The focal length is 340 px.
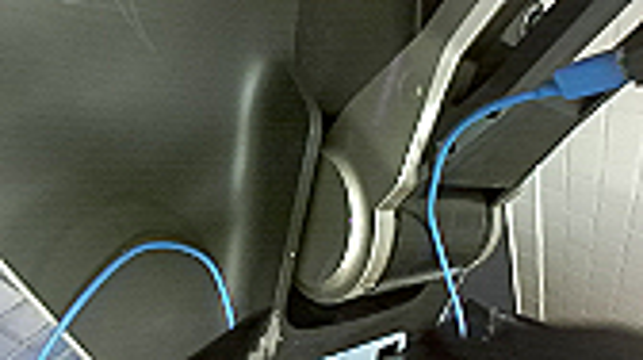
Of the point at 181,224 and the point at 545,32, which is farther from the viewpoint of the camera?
the point at 181,224

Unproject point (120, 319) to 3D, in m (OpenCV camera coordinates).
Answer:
(-0.124, 0.082, 0.215)

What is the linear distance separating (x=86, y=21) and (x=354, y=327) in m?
0.305

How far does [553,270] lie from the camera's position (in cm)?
132.3

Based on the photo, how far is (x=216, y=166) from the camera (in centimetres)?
24.1

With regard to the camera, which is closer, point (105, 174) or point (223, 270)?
point (105, 174)

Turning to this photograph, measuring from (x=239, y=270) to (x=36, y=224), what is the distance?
0.127 metres

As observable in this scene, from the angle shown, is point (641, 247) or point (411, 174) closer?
point (411, 174)

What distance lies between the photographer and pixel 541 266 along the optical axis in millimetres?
1354

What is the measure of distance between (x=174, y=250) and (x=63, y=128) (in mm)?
96

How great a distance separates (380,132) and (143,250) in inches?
6.58

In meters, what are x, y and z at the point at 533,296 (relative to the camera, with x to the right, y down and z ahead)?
(0.960, 0.475, 1.511)

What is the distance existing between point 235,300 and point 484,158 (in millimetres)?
204

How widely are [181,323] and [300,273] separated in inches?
3.56

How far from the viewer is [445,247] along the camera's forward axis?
0.263m

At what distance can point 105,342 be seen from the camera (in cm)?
21.1

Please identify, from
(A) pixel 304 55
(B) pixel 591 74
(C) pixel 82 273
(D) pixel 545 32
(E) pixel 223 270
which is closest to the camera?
(B) pixel 591 74

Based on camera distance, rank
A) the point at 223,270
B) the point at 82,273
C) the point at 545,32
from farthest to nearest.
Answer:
the point at 223,270, the point at 82,273, the point at 545,32

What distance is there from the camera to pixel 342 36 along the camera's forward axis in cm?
33.1

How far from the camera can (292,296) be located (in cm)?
29.9

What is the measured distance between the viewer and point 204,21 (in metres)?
0.223

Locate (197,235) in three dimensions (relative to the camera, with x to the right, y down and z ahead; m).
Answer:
(-0.084, 0.032, 0.240)

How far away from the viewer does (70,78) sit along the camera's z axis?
0.187 m
